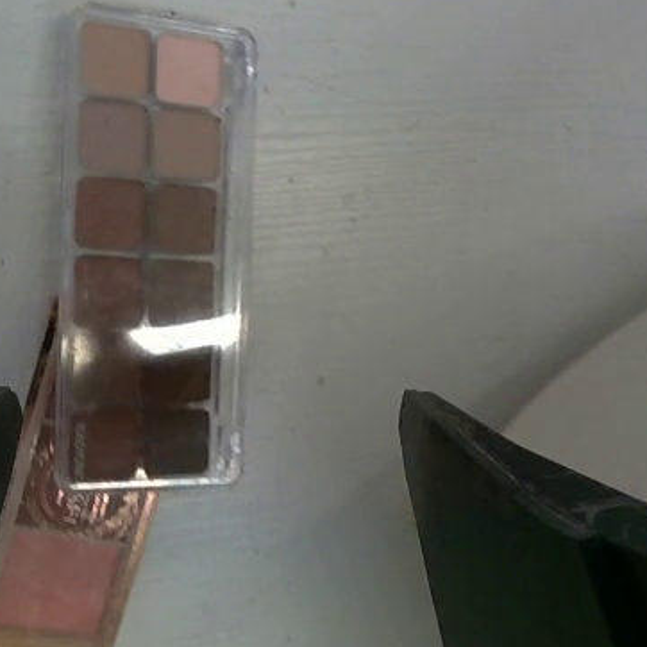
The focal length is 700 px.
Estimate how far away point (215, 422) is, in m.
0.20
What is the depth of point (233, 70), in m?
0.20
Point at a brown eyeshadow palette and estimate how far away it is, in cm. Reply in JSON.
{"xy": [159, 83], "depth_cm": 19.3}
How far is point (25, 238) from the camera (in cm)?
19.5
